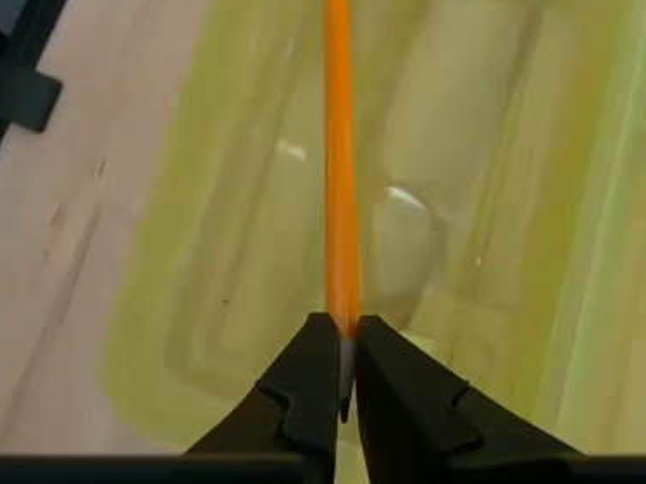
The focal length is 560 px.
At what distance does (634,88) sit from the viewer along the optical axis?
0.205 metres

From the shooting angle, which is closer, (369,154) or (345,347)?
(345,347)

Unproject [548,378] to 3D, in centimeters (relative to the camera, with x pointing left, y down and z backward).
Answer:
(-7.7, 4.7, -19.4)

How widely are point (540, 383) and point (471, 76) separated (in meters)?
0.114

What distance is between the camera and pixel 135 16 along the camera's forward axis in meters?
0.242

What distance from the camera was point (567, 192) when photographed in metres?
0.200

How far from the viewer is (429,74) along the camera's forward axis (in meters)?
0.215

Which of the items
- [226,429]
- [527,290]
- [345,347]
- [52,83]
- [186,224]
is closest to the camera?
[226,429]

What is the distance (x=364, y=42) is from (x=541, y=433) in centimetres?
18.6

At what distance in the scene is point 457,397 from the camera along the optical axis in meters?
0.072

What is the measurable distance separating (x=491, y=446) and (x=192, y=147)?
0.187 m

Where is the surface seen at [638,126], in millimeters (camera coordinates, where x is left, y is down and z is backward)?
(-113, -41, -204)

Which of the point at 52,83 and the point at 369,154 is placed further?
the point at 52,83

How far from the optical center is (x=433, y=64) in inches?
8.49

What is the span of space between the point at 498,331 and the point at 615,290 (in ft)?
0.144

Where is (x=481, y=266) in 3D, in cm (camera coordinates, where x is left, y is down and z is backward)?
(-5.6, 0.9, -19.9)

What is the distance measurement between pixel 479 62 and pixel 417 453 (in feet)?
0.585

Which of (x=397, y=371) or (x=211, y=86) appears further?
(x=211, y=86)

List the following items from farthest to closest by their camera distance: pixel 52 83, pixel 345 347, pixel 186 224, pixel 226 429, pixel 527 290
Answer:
pixel 52 83, pixel 186 224, pixel 527 290, pixel 345 347, pixel 226 429

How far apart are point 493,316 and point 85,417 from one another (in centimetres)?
16.1

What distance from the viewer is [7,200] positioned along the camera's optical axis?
0.239m

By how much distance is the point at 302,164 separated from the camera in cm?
21.5

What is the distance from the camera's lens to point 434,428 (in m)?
0.065
